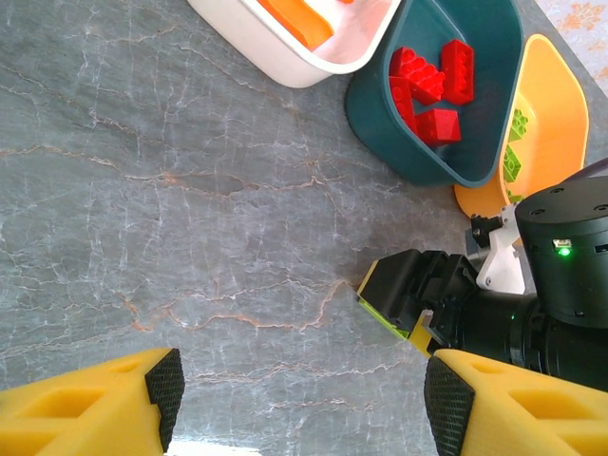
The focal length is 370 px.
gripper-frame in-plane TCP move to the red lego at (457, 54): Right by 171 millimetres, up by 67 millimetres
three-part TCP move to the dark teal tub at (425, 24): Right by 136 millimetres, up by 98 millimetres, forward by 416 millimetres
jaw tips to the red lego at (457, 54) forward along the tool axis: 396 millimetres
